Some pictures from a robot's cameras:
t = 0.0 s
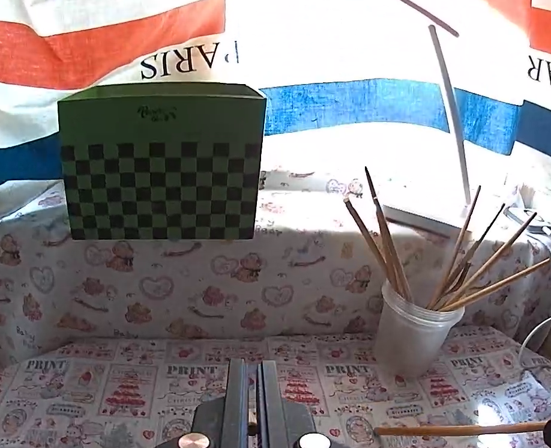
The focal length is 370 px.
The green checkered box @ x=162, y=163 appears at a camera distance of 0.30 m.
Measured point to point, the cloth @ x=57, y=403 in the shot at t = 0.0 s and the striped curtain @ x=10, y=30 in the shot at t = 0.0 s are 0.37 m apart.
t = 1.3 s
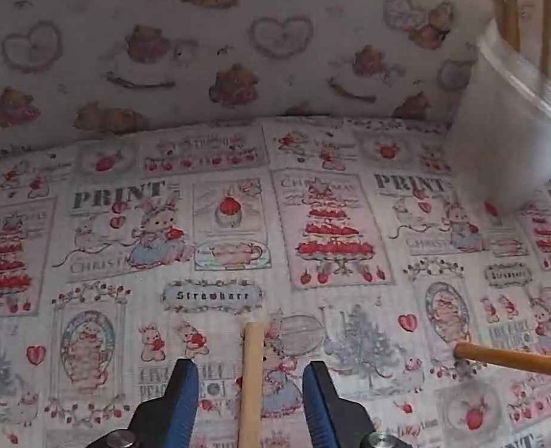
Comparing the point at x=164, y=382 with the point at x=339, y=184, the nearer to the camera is the point at x=164, y=382.
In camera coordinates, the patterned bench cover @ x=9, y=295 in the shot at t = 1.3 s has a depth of 0.15 m.
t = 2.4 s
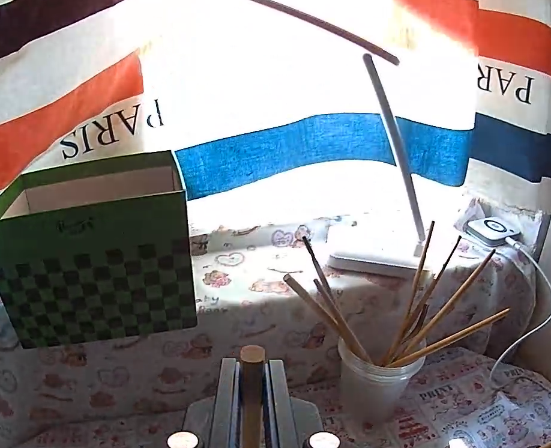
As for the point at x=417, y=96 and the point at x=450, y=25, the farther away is the point at x=417, y=96.
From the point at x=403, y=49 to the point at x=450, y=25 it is 0.06 m.
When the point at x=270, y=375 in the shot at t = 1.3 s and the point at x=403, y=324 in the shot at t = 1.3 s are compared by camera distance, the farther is the point at x=403, y=324 in the shot at t = 1.3 s.
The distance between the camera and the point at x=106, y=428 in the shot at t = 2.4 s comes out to 0.35 m.
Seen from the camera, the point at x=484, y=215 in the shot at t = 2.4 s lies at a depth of 0.57 m.
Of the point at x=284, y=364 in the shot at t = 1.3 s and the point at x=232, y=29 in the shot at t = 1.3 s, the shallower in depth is the point at x=284, y=364 in the shot at t = 1.3 s.
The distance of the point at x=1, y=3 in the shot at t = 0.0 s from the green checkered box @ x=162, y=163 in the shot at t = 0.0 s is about 0.24 m.
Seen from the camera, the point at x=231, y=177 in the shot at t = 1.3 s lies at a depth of 0.20 m.
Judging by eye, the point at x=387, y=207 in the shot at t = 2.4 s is 0.51 m from the camera.
